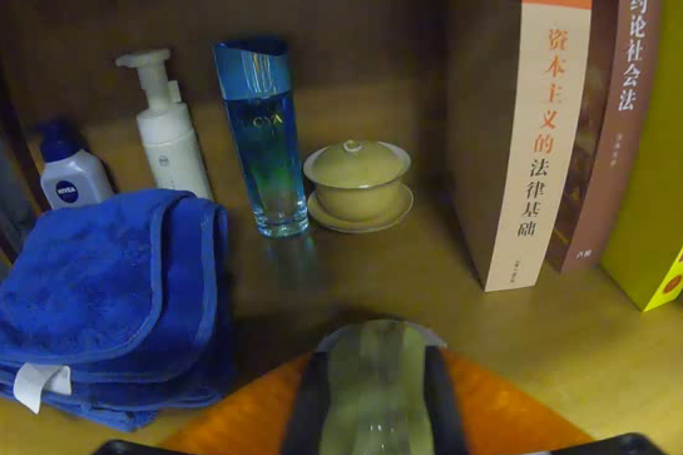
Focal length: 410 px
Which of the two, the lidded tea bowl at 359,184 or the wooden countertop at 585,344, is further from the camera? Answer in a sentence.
Of the lidded tea bowl at 359,184 and the wooden countertop at 585,344, the one with the larger depth is the lidded tea bowl.
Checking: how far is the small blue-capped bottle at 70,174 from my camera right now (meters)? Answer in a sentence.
Along the camera's viewing axis, the small blue-capped bottle at 70,174 is 0.281 meters out.
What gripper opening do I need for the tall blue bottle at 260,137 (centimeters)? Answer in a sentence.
The real width of the tall blue bottle at 260,137 is roughly 4.8 centimeters.
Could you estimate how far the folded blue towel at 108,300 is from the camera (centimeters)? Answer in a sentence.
The range from the camera to the folded blue towel at 108,300 is 18.0 centimeters.
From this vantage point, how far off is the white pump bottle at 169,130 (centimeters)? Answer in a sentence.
From where the picture was taken, the white pump bottle at 169,130 is about 28.7 centimeters away.
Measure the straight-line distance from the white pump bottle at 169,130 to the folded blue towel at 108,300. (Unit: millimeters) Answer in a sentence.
The Euclidean distance from the white pump bottle at 169,130 to the folded blue towel at 108,300 measures 163 millimeters.
